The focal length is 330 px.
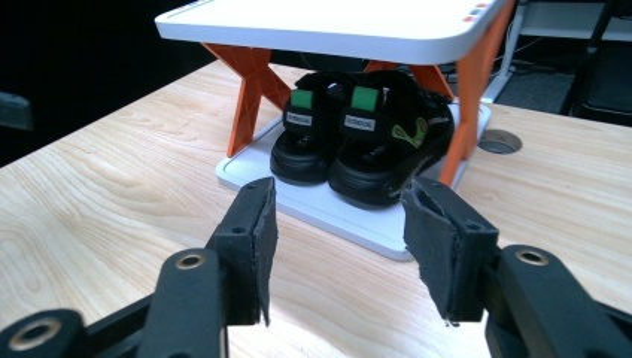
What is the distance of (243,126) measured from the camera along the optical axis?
383 millimetres

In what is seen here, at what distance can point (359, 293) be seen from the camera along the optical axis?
24.8 cm

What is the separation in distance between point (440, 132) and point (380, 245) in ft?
0.444

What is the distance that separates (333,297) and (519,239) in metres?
0.161

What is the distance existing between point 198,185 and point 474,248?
0.341 m

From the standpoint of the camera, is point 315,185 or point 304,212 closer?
point 304,212

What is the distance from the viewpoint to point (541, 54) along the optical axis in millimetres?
1960

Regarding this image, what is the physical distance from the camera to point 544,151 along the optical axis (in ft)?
1.126

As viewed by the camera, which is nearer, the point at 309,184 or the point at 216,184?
the point at 309,184

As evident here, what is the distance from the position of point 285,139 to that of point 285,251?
120 millimetres

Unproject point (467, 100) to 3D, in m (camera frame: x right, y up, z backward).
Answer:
(0.108, 0.056, -0.230)

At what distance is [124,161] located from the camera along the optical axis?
0.423 meters

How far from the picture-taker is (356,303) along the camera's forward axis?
0.791 ft

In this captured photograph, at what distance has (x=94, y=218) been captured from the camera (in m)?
0.346

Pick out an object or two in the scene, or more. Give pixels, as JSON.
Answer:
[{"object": "flat white top shelf", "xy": [336, 23]}]

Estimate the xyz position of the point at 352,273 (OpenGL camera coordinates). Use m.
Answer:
(0.030, -0.076, -0.261)

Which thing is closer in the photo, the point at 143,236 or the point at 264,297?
the point at 264,297

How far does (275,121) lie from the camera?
436mm
